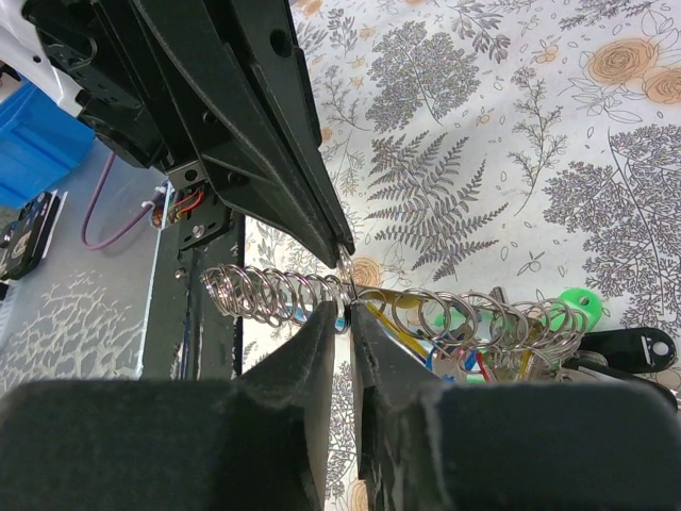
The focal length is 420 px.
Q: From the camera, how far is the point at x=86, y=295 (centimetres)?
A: About 52.1 centimetres.
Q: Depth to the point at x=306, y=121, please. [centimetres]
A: I'd say 15.2 centimetres.
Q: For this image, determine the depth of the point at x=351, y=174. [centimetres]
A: Approximately 36.8 centimetres.
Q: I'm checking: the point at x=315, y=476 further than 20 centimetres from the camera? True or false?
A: False.
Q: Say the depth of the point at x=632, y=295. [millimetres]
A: Depth: 217 millimetres.
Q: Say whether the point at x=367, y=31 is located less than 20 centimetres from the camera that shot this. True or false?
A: False.
